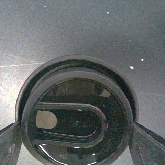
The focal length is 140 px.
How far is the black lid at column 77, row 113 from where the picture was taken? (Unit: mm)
87 mm.
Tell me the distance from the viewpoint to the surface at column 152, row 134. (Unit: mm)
77 mm.
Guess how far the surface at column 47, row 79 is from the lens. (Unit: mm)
79 mm.
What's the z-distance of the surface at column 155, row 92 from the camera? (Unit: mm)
200 mm.
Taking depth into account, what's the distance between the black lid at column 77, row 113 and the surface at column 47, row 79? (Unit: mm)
29 mm.
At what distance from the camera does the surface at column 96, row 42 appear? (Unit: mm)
182 mm.
